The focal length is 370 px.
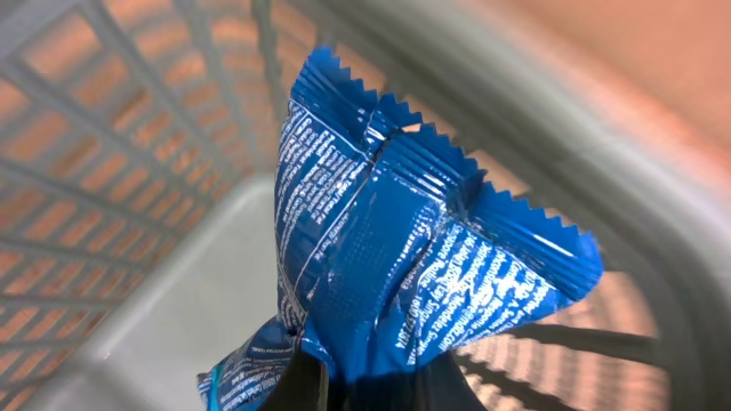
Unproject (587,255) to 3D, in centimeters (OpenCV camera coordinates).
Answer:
(4.3, 0.9, 7.3)

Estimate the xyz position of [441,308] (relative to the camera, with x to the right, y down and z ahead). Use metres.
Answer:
(0.015, 0.020, 0.074)

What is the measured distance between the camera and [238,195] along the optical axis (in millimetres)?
350

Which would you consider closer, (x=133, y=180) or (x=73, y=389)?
(x=133, y=180)

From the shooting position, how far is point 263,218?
0.352 m

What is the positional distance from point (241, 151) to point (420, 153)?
0.267 metres

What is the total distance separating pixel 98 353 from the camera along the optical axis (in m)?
0.311

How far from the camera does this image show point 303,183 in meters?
0.083

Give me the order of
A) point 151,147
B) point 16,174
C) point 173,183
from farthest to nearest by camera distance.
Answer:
1. point 173,183
2. point 151,147
3. point 16,174

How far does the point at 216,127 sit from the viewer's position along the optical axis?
27.2 centimetres

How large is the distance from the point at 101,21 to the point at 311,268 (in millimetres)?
167

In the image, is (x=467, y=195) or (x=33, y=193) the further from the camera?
(x=33, y=193)

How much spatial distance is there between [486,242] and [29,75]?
0.197 metres

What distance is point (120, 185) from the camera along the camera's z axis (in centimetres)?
23.3

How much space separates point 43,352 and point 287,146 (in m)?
0.307

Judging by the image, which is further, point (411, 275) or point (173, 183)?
point (173, 183)

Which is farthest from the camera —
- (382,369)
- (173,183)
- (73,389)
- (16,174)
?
(73,389)

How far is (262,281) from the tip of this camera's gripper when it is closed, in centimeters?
26.5

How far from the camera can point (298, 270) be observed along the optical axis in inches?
3.25

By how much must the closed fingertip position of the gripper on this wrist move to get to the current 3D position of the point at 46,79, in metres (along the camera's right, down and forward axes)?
(-0.141, -0.090, 0.067)

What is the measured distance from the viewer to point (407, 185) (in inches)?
2.99

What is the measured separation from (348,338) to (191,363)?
0.306m

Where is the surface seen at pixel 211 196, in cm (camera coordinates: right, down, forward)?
(-13.7, -0.9, 32.5)

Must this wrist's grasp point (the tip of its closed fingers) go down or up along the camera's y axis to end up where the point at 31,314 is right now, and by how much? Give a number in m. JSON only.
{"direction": "down", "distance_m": 0.035}

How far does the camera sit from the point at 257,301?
33.6cm

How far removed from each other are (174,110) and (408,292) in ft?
0.713

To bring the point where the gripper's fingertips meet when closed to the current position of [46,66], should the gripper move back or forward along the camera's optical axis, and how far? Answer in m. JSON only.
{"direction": "forward", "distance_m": 0.064}
